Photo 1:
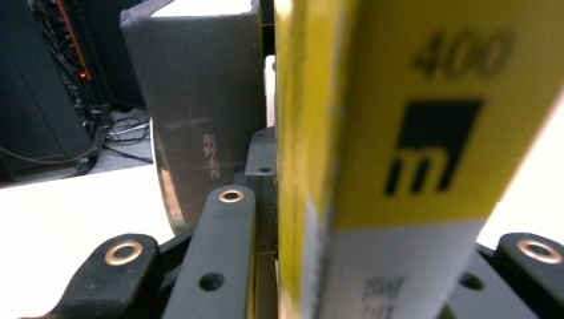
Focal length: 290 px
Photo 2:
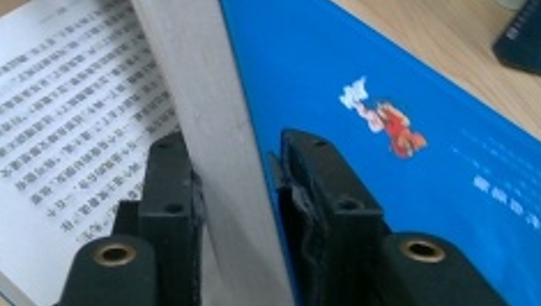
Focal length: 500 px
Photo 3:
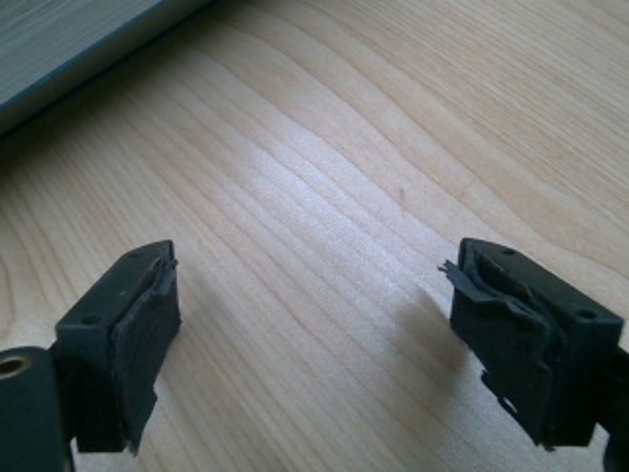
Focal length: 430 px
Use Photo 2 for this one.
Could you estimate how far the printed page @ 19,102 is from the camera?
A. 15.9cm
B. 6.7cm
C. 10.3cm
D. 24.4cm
A
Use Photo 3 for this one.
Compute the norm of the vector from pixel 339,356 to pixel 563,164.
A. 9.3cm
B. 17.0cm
A
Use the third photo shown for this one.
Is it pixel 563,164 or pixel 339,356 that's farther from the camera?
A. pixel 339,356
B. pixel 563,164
B
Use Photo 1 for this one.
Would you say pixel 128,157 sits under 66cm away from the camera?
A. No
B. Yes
A
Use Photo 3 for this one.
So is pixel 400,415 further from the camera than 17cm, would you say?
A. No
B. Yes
A
